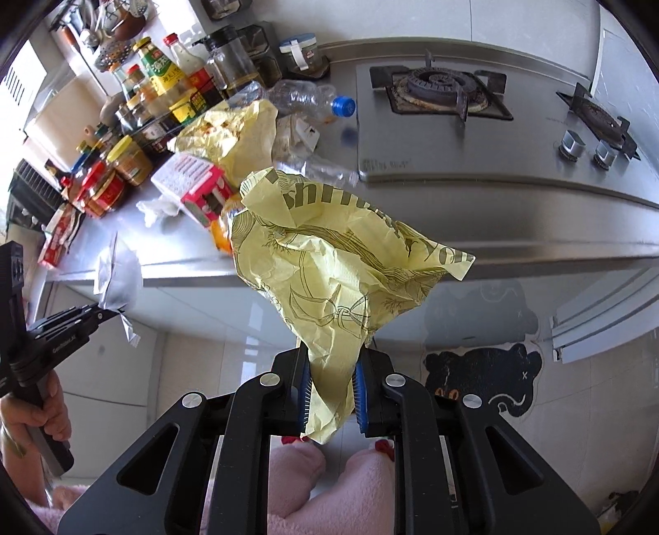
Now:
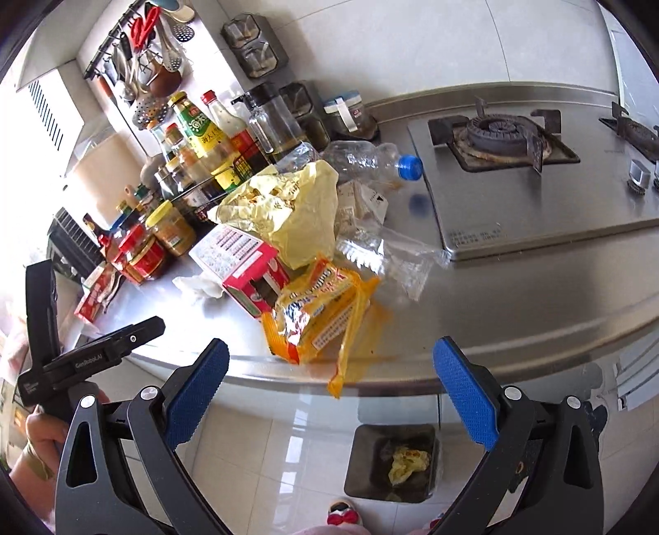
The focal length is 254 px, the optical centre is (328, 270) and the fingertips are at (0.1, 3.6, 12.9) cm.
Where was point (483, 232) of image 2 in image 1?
[392, 162]
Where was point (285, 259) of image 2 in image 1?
[230, 179]
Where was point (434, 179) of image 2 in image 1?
[364, 117]
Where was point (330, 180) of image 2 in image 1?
[271, 115]
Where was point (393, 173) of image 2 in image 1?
[328, 109]
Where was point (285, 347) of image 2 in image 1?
[228, 245]
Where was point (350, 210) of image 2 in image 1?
[285, 139]
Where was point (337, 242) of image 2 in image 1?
[273, 164]
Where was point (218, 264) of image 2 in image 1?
[176, 185]
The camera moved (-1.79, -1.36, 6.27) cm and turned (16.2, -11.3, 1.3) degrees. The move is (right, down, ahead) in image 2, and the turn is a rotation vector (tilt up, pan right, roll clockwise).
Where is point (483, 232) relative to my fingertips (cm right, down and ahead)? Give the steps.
Match in image 1: (392, 162)
Lens distortion: too large to triangulate
Depth ~ 19.1 cm
Right of the camera ~ 13.6 cm
Down from the camera ~ -3.3 cm
From the fingertips = (right, down, depth) - fingertips = (13.6, -3.3, 19.1) - (0.1, 3.6, 12.9) = (13.5, -6.9, 6.2) cm
Between the fingers? no
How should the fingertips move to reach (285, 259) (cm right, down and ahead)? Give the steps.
Match in image 1: (230, 179)
Lens distortion: too large to triangulate
Depth ~ 25.4 cm
Right of the camera = (x - centre x) * depth / focal length = (285 - 328) * 25.4 / 254 = -4.3 cm
Down from the camera = (y - centre y) * depth / focal length = (259 - 270) * 25.4 / 254 = -1.1 cm
From the fingertips = (right, down, depth) - fingertips = (-4.3, -1.1, 25.4) - (0.1, 3.6, 12.9) = (-4.4, -4.7, 12.5) cm
Between the fingers? no
